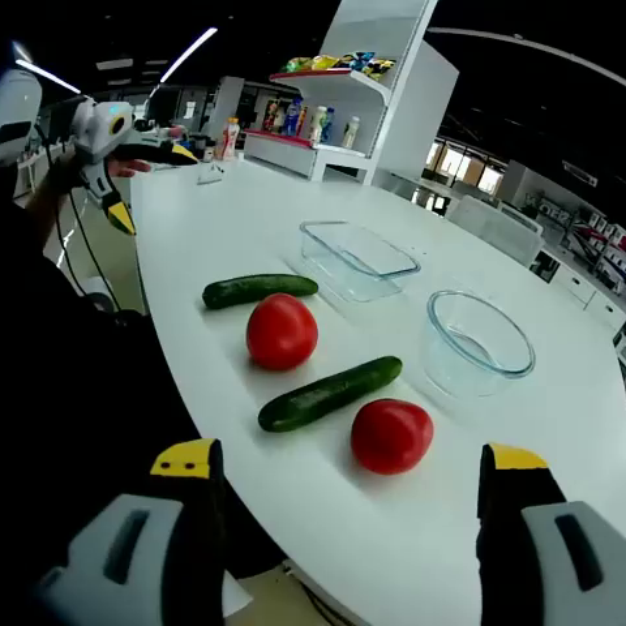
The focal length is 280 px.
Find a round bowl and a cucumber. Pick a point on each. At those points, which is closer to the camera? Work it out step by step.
Round bowl: at (479, 342), depth ≈ 40.7 cm
Cucumber: at (329, 393), depth ≈ 23.1 cm
Depths: 23.1 < 40.7
Answer: cucumber
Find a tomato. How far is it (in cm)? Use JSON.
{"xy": [391, 433], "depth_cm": 18.9}
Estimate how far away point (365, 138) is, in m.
1.16
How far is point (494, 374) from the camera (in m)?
0.27
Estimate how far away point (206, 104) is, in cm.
470.4
